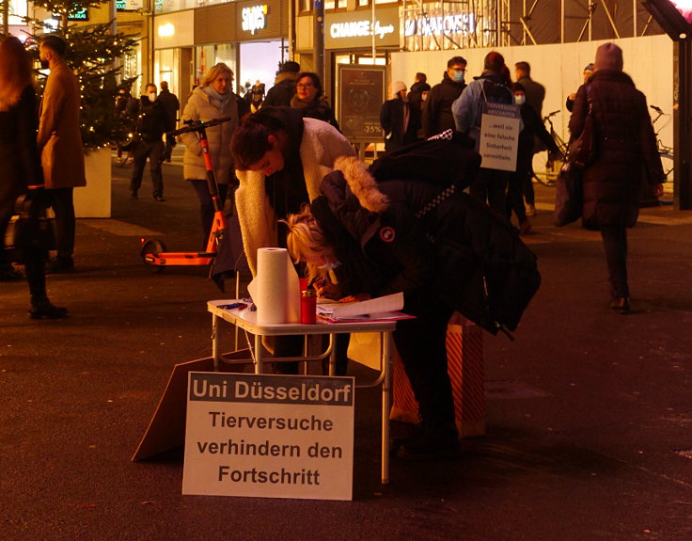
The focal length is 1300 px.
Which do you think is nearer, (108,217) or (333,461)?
(333,461)

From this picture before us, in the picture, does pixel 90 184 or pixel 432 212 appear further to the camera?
pixel 90 184

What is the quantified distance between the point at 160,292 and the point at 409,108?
688 cm

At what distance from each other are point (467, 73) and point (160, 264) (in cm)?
1406

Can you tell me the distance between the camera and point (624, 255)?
9.85 metres

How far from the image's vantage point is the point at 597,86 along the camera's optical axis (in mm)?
9820

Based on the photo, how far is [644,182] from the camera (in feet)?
58.7

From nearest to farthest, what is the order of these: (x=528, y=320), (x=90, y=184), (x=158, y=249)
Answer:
(x=528, y=320) < (x=158, y=249) < (x=90, y=184)

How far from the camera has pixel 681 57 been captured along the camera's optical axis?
17.4 metres

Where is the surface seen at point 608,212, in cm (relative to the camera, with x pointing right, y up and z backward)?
(198, 44, -977)

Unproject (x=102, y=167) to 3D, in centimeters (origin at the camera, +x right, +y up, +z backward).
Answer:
(-310, 132, -1653)

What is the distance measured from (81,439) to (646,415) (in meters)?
2.88

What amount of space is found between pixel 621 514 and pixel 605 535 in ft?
0.91

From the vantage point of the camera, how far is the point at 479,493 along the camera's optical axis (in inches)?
214

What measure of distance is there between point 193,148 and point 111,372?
4.37m

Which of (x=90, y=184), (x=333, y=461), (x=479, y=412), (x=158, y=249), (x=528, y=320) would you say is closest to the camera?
(x=333, y=461)

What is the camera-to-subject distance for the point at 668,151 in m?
20.2

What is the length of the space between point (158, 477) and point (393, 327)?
4.04ft

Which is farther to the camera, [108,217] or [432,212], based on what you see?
[108,217]

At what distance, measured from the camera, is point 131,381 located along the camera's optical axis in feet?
24.4

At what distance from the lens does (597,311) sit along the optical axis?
32.1 feet

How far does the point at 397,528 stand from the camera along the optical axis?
4977 millimetres

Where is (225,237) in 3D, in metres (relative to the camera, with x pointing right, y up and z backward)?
(-0.64, 0.18, -6.91)
